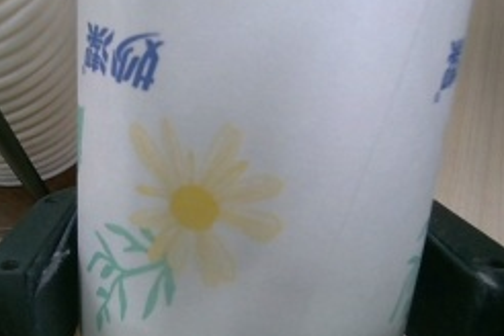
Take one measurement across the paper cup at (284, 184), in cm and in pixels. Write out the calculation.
Real size ≈ 4.6 cm
Edges: (81, 182), (433, 187)
Size in pixels = sqrt((433 - 81)^2 + (187 - 182)^2) = 352 px
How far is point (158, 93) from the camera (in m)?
0.047
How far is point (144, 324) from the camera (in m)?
0.056
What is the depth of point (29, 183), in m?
0.152
